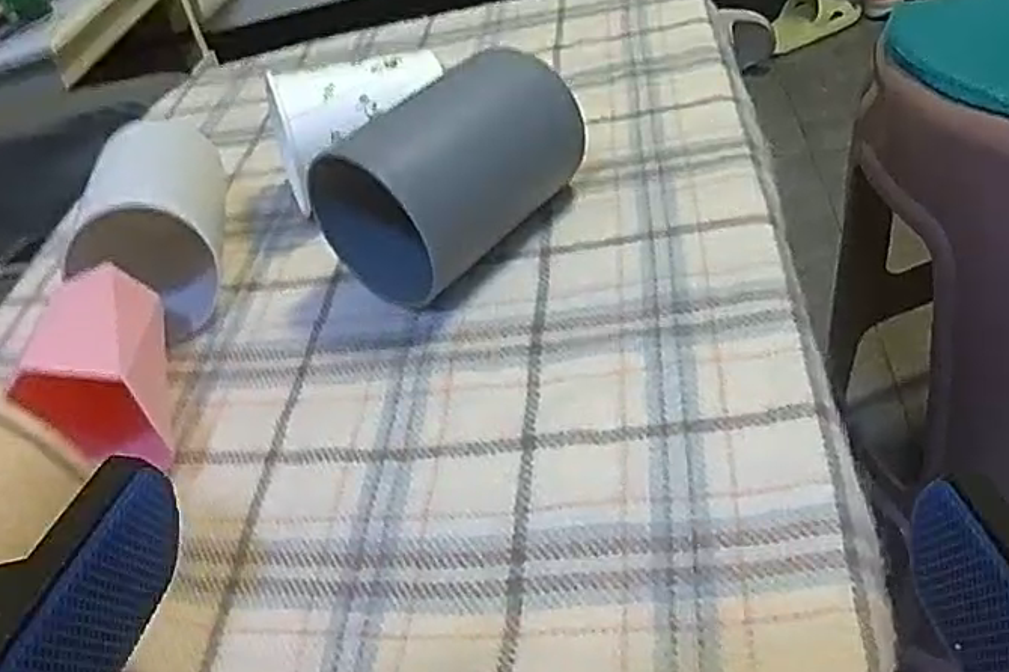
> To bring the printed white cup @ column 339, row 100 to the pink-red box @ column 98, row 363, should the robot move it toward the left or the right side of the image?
left
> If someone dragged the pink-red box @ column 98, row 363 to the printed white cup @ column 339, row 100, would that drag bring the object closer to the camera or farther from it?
farther
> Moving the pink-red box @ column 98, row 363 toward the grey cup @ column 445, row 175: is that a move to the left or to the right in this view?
right
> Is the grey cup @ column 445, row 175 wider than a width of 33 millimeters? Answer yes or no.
yes
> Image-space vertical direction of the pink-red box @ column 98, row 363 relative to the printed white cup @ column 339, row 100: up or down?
down
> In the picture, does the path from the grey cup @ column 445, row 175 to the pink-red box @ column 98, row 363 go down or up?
down
